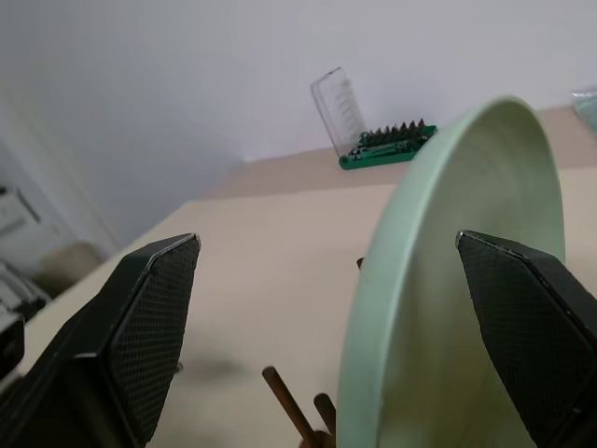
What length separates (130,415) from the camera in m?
0.06

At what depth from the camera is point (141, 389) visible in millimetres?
65

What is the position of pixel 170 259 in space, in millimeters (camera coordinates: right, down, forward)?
(-27, 8, 81)

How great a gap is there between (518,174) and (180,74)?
2.777 ft

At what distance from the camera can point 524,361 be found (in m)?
0.07

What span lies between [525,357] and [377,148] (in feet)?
1.89

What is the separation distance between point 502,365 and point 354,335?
3.3 centimetres

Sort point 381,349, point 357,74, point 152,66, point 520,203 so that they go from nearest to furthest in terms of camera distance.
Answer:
point 381,349 < point 520,203 < point 357,74 < point 152,66

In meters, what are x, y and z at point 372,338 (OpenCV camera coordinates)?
(0.018, 0.026, 0.084)

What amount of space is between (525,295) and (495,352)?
0.060 feet

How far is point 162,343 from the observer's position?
7.5cm

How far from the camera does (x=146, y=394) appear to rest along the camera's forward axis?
6.8 cm

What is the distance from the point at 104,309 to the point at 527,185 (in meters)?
0.17

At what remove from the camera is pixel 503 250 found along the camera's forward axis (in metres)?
0.08

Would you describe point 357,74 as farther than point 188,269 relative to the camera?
Yes

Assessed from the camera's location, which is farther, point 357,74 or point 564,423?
point 357,74

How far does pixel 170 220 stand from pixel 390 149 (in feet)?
1.55

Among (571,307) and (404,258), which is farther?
(404,258)

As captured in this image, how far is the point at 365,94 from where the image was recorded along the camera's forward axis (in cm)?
67.2

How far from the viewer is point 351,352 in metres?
0.09

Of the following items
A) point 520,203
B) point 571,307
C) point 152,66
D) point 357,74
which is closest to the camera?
point 571,307

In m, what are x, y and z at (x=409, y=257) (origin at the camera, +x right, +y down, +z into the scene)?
(0.029, 0.008, 0.093)

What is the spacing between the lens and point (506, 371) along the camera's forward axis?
0.257ft
